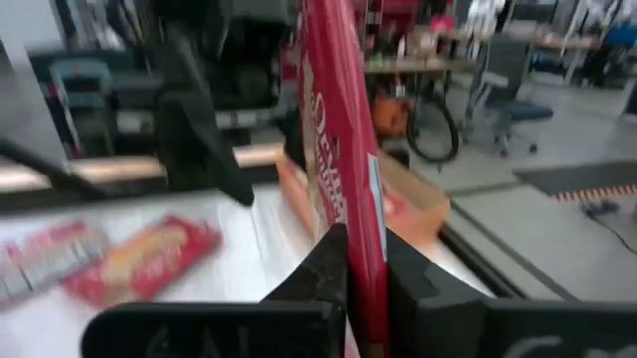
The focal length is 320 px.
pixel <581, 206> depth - 220.4 centimetres
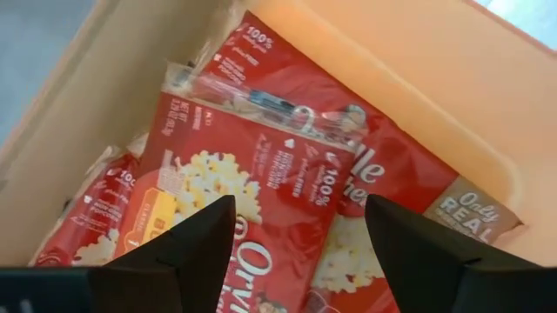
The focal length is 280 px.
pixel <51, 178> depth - 14.1 centimetres
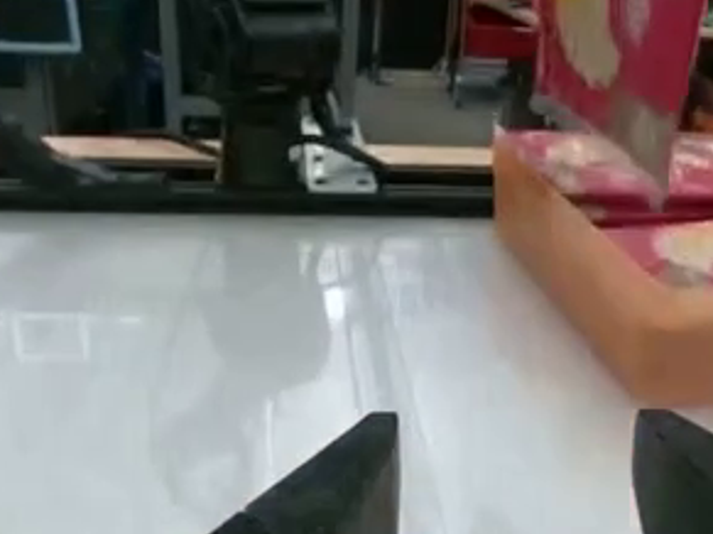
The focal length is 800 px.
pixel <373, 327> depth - 43.2 centimetres
